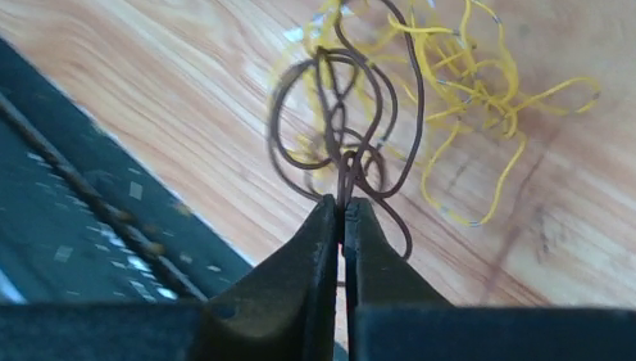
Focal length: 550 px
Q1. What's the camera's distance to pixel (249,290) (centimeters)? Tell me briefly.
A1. The camera is separated from pixel (249,290) by 8.6 cm.

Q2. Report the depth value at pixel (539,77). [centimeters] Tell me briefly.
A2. The depth of pixel (539,77) is 21.7 cm.

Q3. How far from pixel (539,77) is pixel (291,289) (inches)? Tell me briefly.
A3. The direct distance between pixel (291,289) and pixel (539,77) works out to 6.8 in.

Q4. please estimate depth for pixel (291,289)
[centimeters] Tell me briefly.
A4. The distance from the camera to pixel (291,289) is 8.6 cm.

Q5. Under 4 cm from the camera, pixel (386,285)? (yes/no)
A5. no

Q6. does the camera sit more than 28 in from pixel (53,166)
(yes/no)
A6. no

